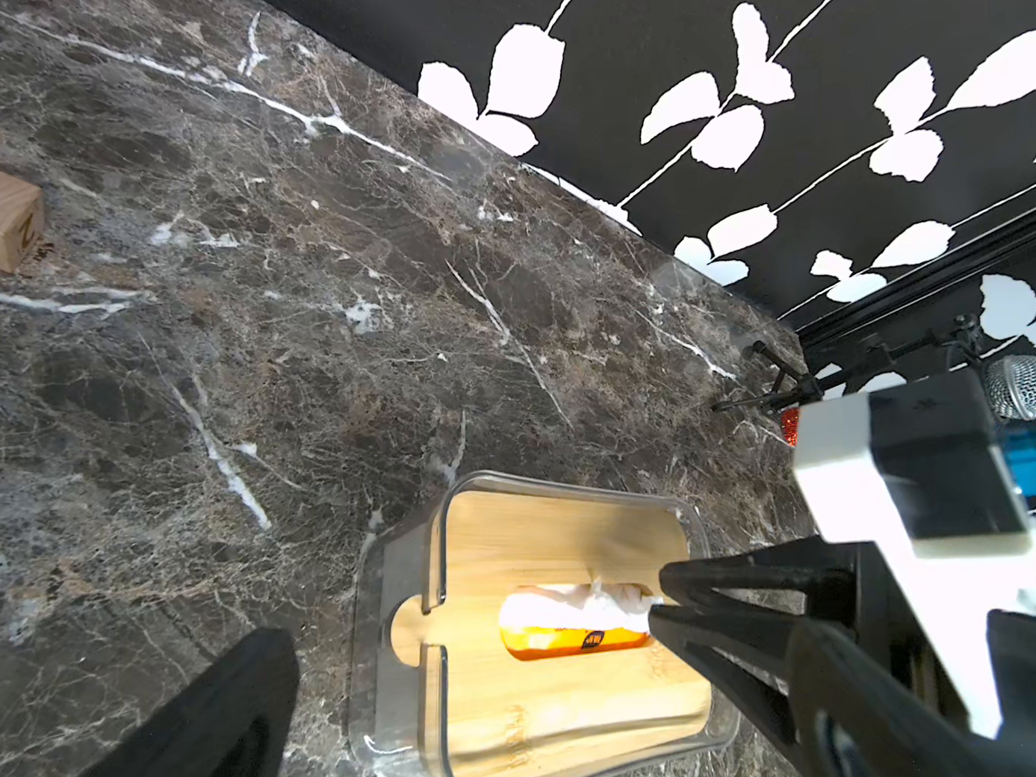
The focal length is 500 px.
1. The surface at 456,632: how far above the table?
It's 89 millimeters up.
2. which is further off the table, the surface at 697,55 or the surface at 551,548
It's the surface at 697,55.
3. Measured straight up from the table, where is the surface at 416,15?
Its height is 46 millimeters.
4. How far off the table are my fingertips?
The drop is 212 millimeters.
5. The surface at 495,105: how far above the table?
Its height is 17 millimeters.
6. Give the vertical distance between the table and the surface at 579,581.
It's 88 millimeters up.
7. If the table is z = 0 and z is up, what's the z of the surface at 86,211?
It's 0 millimeters up.
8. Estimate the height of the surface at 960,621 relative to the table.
Its height is 247 millimeters.
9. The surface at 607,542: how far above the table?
Its height is 92 millimeters.
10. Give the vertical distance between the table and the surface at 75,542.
Its height is 0 millimeters.
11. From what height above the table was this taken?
It's 298 millimeters up.
